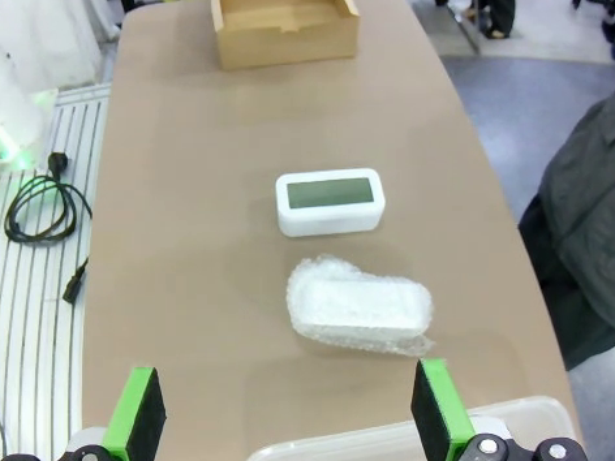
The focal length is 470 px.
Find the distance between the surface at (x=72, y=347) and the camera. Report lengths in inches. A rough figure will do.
26 inches
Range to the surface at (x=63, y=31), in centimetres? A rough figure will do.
173 centimetres
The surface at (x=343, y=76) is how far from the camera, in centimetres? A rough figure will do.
79 centimetres
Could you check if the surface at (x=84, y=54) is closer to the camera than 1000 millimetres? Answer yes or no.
no
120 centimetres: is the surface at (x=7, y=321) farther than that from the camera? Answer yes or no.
no
